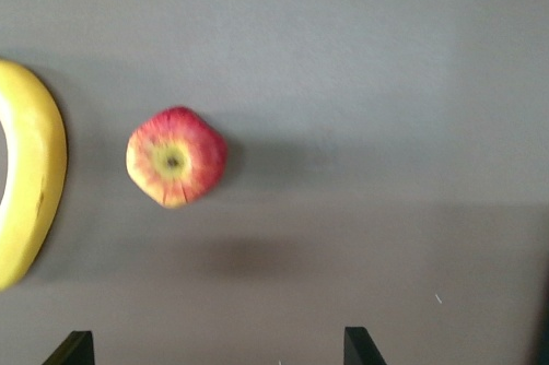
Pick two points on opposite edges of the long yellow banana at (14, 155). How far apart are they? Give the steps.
True span ≈ 16.6 cm
Opposite edges: (6, 61), (26, 272)
Span in pixels = √((26 − 6)² + (272 − 61)²) = 212 px
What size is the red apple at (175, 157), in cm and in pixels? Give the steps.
True span ≈ 6.3 cm
Opposite edges: (140, 126), (211, 188)
Span in pixels = √((211 − 140)² + (188 − 126)²) = 94 px
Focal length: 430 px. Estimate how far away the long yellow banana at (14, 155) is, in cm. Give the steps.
Depth = focal length × true span / span in pixels = 430 × 16.6 / 212 = 33.7 cm
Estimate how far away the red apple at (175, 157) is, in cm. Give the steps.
Depth = focal length × true span / span in pixels = 430 × 6.3 / 94 = 28.8 cm
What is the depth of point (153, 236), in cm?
35.1
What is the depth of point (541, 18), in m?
0.31
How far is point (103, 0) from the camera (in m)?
0.32
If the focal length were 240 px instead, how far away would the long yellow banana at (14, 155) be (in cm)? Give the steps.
Depth = focal length × true span / span in pixels = 240 × 16.6 / 212 = 18.8 cm
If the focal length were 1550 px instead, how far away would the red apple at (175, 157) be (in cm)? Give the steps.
Depth = focal length × true span / span in pixels = 1550 × 6.3 / 94 = 103.9 cm
